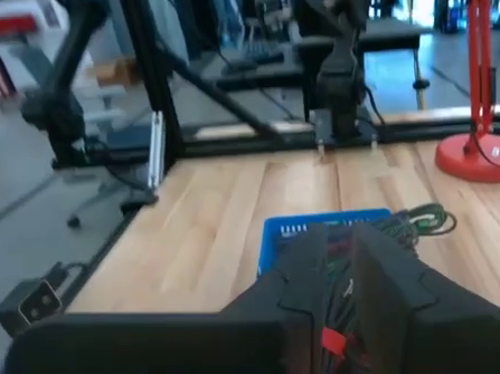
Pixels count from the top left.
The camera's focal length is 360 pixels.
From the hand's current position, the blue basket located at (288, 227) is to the left.
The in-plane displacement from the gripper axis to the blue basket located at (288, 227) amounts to 0.033 m left and 0.160 m down.
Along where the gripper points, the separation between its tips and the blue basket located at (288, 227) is 0.299 m.
